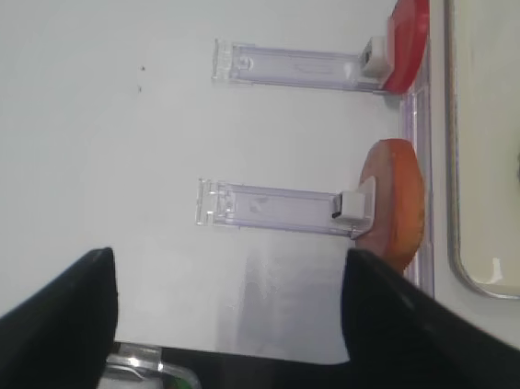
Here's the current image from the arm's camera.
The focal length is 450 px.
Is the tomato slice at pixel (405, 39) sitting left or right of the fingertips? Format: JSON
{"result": "right"}
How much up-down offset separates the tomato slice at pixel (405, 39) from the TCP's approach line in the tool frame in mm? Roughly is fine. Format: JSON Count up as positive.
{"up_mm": 32}
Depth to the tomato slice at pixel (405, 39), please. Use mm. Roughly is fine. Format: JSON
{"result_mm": 338}
